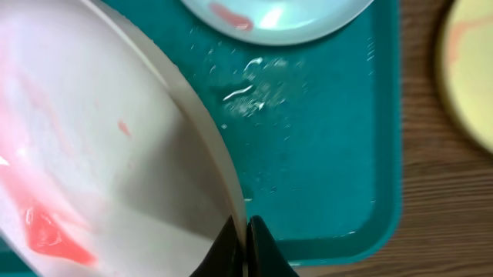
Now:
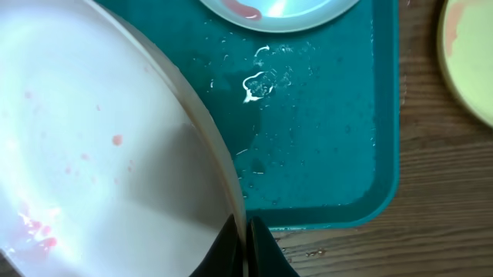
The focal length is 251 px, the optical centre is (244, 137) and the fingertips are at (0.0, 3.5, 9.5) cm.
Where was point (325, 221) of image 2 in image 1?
[320, 257]
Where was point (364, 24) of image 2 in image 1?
[362, 40]
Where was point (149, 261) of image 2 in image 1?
out of view
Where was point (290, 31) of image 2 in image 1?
[284, 45]
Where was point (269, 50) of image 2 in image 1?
[260, 64]
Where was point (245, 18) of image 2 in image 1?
[235, 27]
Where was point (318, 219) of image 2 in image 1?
[313, 254]
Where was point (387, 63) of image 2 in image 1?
[386, 83]
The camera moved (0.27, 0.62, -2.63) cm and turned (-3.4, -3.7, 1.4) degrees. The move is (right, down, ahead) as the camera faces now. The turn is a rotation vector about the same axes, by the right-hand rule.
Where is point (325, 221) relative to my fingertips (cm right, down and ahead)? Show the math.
In image 1: (320, 257)
Lens distortion: small
With the camera's turn undone = (320, 257) rotated by (3.4, 3.7, -1.4) degrees = (339, 240)
Shift in y = 240 - 221 = 19 px
Pixels from centre = 240 - 137 = 103 px
Depth = (focal length × move down - pixels from centre × move ahead) / shift = (251 × 0.62 - 103 × (-2.63)) / 19 = (155.62 - (-270.89)) / 19 = 426.51 / 19 = 22.4 cm
Right of the camera = (x - centre x) × depth / focal length = (325 - 244) × 22.4 / 251 = 7.2 cm
Down from the camera = (y - centre y) × depth / focal length = (221 - 137) × 22.4 / 251 = 7.5 cm
Offset = (right, down, depth) - fingertips = (7.2, 7.5, 22.4) - (0.0, 3.5, 9.5) = (7.2, 4.0, 12.9) cm
Is that point where the fingertips would close? no
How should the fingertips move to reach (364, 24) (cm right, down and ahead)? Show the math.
In image 1: (362, 40)
Lens distortion: small
With the camera's turn undone = (362, 40) rotated by (3.4, 3.7, -1.4) degrees = (383, 16)
Shift in x = 383 - 364 = 19 px
Pixels from centre = 383 - 244 = 139 px
Depth = (focal length × move right - pixels from centre × move ahead) / shift = (251 × 0.27 - 139 × (-2.63)) / 19 = (67.77 - (-365.57)) / 19 = 433.34 / 19 = 22.8 cm
Right of the camera ≈ 11.1 cm
Down from the camera ≈ -10.4 cm
Offset = (right, down, depth) - fingertips = (11.1, -10.4, 22.8) - (0.0, 3.5, 9.5) = (11.1, -13.9, 13.3) cm
Is that point where the fingertips would close? no
